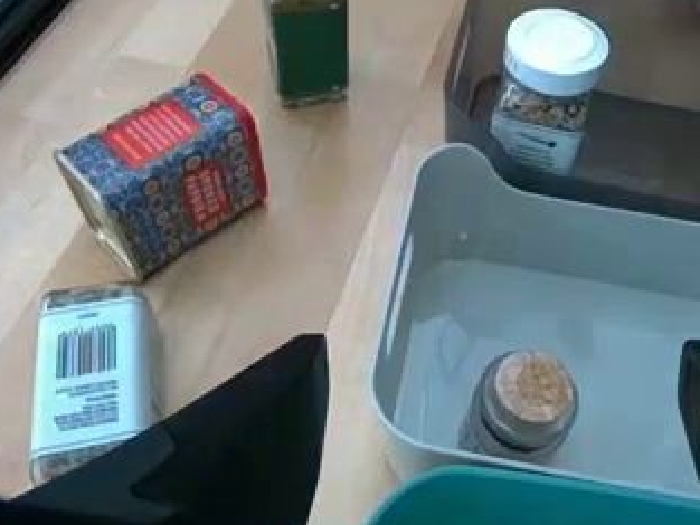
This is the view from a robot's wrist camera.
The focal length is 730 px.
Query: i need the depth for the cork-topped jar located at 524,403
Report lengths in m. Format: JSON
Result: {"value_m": 0.266}
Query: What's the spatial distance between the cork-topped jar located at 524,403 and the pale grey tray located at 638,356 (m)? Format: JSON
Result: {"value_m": 0.107}
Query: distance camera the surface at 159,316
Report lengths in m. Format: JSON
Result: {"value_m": 0.362}
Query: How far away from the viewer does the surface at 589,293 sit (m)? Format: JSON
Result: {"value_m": 0.361}
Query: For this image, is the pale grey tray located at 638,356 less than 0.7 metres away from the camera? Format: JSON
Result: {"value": true}
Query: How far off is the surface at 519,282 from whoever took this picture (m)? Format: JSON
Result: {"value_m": 0.366}
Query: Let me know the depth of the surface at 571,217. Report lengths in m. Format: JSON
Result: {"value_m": 0.332}
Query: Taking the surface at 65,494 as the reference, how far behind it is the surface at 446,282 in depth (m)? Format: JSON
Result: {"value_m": 0.302}
